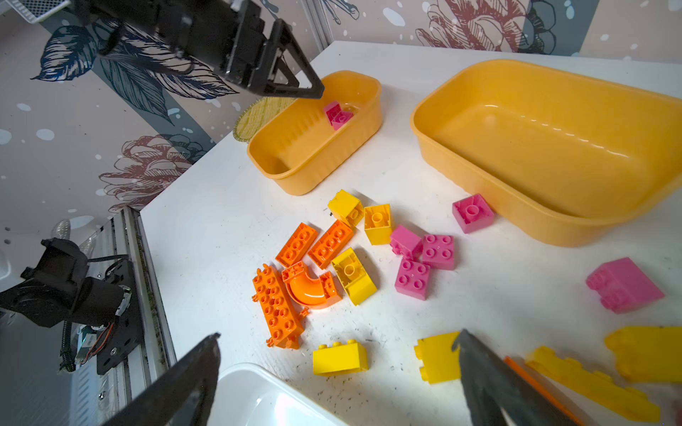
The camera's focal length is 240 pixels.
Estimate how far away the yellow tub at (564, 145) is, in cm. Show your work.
Physical span ≈ 18.5 cm
Edge pixels: (527, 233), (564, 71)
Span in pixels = √((564 - 527)² + (233 - 71)²) = 166 px
Depth = focal length × physical span / span in pixels = 240 × 18.5 / 166 = 26.7 cm
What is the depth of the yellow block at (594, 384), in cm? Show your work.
Physical span ≈ 2.1 cm
Edge pixels: (588, 398), (601, 372)
Span in pixels = √((601 - 588)² + (398 - 372)²) = 29 px
Depth = focal length × physical span / span in pixels = 240 × 2.1 / 29 = 17.4 cm
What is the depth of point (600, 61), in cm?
34.7
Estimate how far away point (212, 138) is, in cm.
69.8
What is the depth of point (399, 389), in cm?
22.7
